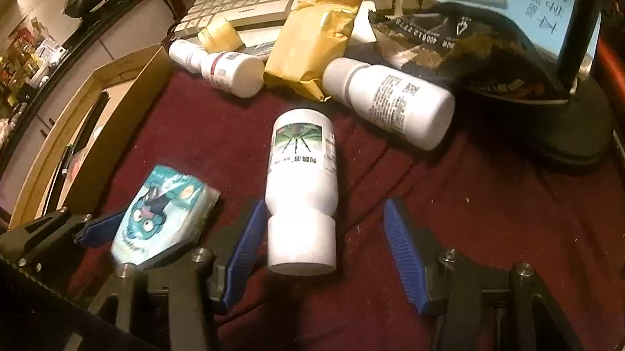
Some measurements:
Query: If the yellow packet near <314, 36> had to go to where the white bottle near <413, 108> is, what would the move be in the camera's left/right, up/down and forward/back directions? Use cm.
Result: Right by 4.9 cm / down by 5.1 cm / back by 4.1 cm
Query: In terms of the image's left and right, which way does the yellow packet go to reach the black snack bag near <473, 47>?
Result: Right
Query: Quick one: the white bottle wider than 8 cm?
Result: No
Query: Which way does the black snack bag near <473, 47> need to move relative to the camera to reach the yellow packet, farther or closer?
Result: Farther
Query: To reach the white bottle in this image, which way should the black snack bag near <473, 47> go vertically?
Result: Down
